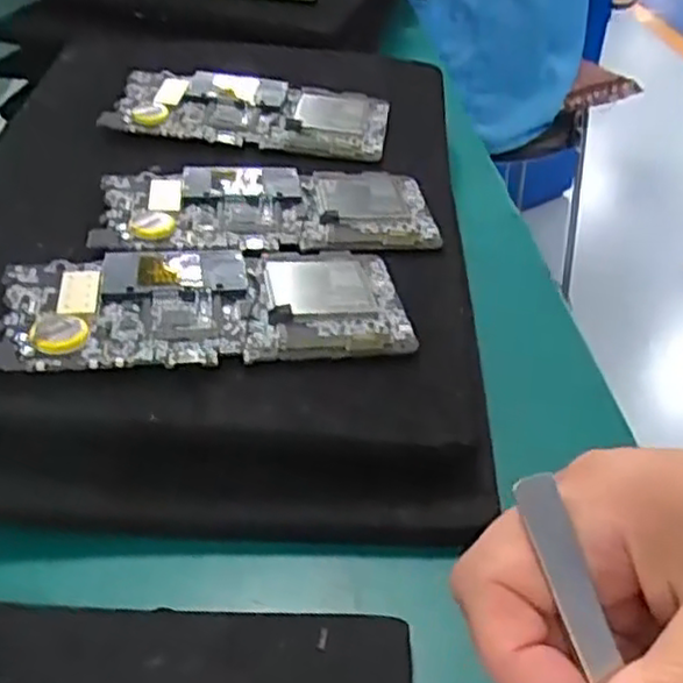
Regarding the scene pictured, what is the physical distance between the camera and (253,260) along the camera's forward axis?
1.122ft

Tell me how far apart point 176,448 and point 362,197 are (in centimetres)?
17.3

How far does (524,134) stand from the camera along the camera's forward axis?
111.3 cm

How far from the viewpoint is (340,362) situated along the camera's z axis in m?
0.297

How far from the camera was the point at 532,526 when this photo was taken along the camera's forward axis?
18.9 centimetres

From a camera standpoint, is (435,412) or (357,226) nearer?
(435,412)

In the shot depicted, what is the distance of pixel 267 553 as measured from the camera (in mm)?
270

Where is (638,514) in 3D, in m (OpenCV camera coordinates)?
(0.069, 0.040, 0.187)

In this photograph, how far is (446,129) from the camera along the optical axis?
0.491m

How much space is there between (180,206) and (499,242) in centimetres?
16.1

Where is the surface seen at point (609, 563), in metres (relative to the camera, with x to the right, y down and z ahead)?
(0.062, 0.051, 0.187)

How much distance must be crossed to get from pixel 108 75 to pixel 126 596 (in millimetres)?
321

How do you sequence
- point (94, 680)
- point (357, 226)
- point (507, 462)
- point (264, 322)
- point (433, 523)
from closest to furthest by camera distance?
point (94, 680)
point (433, 523)
point (264, 322)
point (357, 226)
point (507, 462)

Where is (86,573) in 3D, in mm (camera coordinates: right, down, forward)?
(-85, 77, 267)

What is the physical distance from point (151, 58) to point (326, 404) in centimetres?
29.7

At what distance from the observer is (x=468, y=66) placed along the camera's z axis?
1.040m

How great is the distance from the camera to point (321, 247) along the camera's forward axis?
0.356m

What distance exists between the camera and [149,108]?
1.461 feet

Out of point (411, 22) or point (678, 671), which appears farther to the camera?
point (411, 22)

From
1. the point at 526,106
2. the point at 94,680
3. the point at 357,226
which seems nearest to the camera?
the point at 94,680

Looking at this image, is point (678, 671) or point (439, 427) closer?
point (678, 671)

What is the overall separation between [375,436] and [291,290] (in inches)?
3.23

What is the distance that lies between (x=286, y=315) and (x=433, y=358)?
5.8 centimetres
